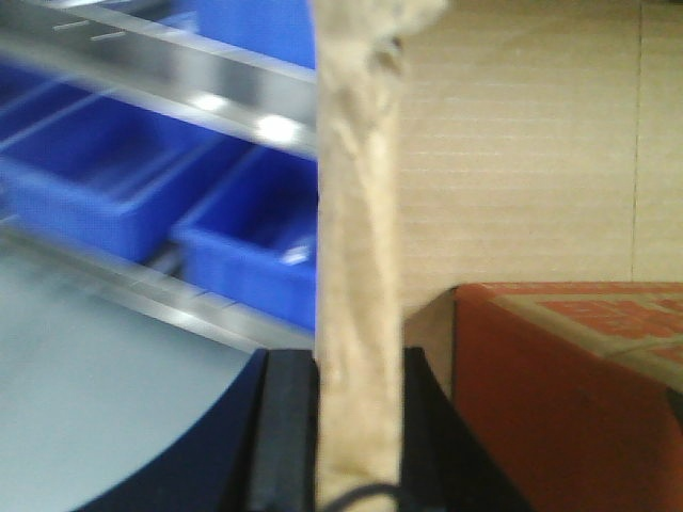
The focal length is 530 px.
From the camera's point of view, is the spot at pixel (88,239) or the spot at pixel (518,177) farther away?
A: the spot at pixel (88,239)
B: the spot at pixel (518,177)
A: the spot at pixel (88,239)
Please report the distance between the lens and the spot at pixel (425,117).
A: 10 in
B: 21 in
A: 10 in
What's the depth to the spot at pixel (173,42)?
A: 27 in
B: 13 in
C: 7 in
A: 27 in
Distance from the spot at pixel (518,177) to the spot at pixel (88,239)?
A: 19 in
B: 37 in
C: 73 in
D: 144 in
B: 37 in
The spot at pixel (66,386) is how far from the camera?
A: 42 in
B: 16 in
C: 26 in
A: 42 in
